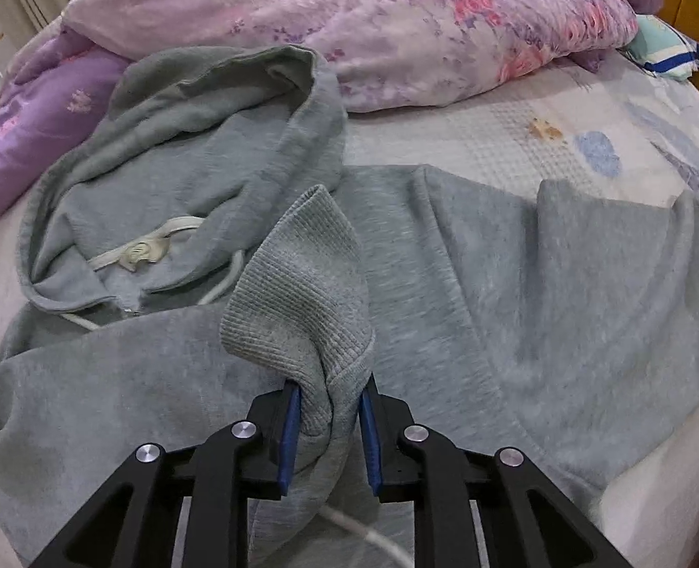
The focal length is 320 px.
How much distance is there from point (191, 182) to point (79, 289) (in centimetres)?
12.2

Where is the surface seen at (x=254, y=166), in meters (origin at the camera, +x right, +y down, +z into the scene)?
(-0.066, -0.082, 0.203)

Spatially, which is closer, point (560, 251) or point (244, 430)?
point (244, 430)

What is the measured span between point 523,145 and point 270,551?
0.311 m

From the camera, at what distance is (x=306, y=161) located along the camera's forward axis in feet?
0.581

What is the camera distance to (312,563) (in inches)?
4.23

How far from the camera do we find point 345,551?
110 millimetres

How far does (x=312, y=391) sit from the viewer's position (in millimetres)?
101

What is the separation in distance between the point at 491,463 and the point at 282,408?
6.2cm

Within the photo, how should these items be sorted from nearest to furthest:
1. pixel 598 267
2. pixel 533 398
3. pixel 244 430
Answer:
pixel 244 430 → pixel 533 398 → pixel 598 267

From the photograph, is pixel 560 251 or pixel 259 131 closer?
pixel 560 251

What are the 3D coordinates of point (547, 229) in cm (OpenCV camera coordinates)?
(12.9, -3.6, 17.4)

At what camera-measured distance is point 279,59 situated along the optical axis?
0.612 ft

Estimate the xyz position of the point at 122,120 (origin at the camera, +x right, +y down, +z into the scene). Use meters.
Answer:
(-0.225, -0.168, 0.225)

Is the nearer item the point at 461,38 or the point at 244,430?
the point at 244,430

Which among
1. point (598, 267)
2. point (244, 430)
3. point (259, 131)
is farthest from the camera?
point (259, 131)

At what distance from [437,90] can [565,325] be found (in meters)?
0.187

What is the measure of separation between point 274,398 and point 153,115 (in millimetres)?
283

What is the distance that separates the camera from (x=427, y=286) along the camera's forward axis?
0.537 ft

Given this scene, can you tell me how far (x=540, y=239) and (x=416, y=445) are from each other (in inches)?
6.27

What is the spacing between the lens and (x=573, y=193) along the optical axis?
0.605 ft

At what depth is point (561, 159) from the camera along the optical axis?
20.0 centimetres

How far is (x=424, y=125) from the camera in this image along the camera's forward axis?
0.215 meters
